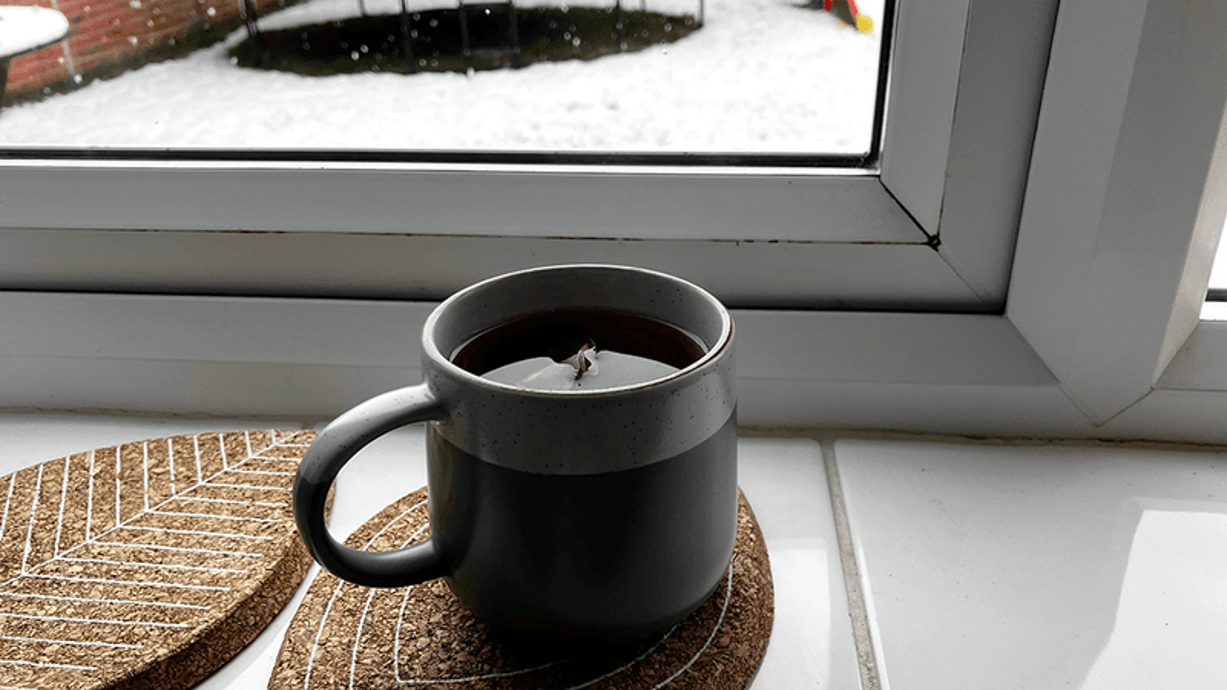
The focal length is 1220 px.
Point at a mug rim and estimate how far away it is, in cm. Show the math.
Pixel: (575, 393)
Opposite edges: (422, 338), (732, 328)
Size in pixels = √((732 - 422)² + (338 - 328)²) = 310 px
Real size ≈ 8.9 cm
Depth = focal length × real size / size in pixels = 1220 × 8.9 / 310 = 35.0 cm
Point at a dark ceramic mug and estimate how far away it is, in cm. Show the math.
Pixel: (557, 468)
Opposite edges: (296, 514), (735, 437)
Size in pixels = √((735 - 296)² + (514 - 437)²) = 446 px
Real size ≈ 12.6 cm
Depth = focal length × real size / size in pixels = 1220 × 12.6 / 446 = 34.5 cm
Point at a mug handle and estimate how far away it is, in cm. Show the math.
Pixel: (330, 466)
Opposite edges: (359, 583), (367, 400)
Size in pixels = √((367 - 359)² + (583 - 400)²) = 183 px
Real size ≈ 5.1 cm
Depth = focal length × real size / size in pixels = 1220 × 5.1 / 183 = 34.0 cm
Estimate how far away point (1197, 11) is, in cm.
40.9
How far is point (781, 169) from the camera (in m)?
0.494
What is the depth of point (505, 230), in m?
0.502
